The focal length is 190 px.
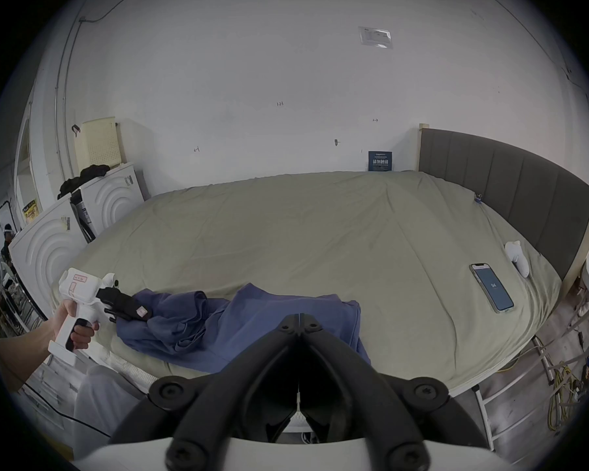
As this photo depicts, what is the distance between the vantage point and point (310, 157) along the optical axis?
1.155 meters

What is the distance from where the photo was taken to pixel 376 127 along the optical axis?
1.012m

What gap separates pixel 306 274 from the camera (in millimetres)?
362

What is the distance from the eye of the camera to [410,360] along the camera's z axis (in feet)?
0.616

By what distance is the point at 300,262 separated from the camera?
394 millimetres

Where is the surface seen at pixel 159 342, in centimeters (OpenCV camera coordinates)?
(-21.1, 16.5, 20.7)

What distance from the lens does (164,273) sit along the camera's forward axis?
1.294 feet

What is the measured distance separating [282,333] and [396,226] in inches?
19.50

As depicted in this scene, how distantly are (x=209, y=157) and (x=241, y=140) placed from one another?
10.50 inches

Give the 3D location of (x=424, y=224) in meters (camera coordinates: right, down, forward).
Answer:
(0.384, -0.034, 0.463)

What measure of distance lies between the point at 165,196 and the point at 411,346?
56.97 inches

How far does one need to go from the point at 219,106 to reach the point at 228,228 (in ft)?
3.226

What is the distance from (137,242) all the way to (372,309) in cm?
80.0

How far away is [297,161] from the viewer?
1173mm

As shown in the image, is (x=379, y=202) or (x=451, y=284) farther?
(x=379, y=202)

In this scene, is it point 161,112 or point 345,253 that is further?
point 161,112

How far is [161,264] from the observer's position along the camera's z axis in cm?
42.8

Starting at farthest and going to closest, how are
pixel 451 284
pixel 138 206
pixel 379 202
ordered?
pixel 138 206, pixel 379 202, pixel 451 284

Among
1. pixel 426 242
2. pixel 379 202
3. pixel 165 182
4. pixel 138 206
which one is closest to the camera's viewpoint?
pixel 426 242

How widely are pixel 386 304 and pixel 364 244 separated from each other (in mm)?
175

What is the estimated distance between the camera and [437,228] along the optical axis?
439mm

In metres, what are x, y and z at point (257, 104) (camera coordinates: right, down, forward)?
(-0.239, -0.834, 0.983)

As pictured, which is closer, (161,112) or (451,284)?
(451,284)
